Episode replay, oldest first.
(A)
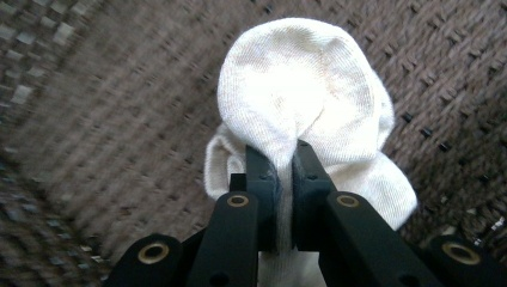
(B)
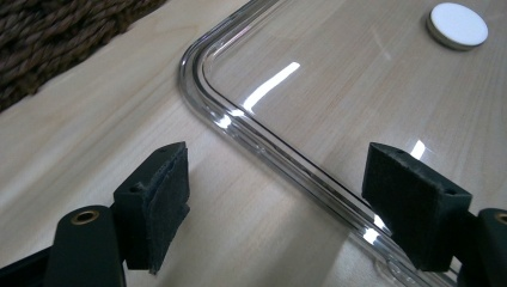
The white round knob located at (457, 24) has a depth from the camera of 158 millimeters.
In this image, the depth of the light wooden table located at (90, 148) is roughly 110 millimeters.
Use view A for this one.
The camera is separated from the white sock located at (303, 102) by 110 millimeters.
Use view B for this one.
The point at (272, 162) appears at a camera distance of 116 millimeters.
